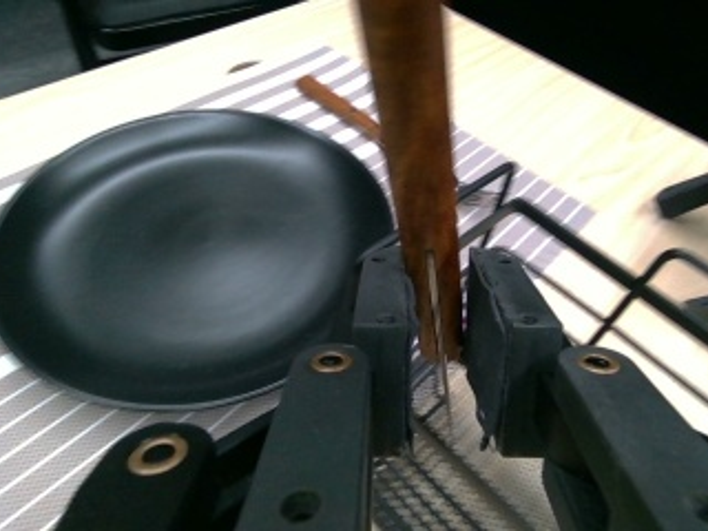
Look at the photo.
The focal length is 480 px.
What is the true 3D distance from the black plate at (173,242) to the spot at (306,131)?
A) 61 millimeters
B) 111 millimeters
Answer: B) 111 millimeters
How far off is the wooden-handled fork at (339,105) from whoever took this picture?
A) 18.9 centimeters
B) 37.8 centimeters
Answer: B) 37.8 centimeters
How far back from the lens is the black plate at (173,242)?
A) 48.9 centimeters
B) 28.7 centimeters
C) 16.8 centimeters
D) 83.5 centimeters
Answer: B) 28.7 centimeters
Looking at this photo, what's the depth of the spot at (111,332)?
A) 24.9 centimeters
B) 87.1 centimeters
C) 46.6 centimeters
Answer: A) 24.9 centimeters
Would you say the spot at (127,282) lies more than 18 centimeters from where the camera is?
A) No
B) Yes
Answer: B) Yes
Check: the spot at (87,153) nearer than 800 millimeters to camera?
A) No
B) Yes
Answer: B) Yes
